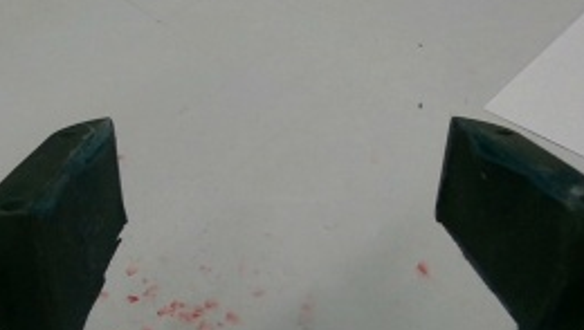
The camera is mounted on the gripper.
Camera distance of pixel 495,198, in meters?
0.091

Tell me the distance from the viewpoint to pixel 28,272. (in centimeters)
7.1

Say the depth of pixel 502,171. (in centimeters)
8.9

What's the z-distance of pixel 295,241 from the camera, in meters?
0.179

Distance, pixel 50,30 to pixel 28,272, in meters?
0.267

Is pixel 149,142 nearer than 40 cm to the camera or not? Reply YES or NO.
YES

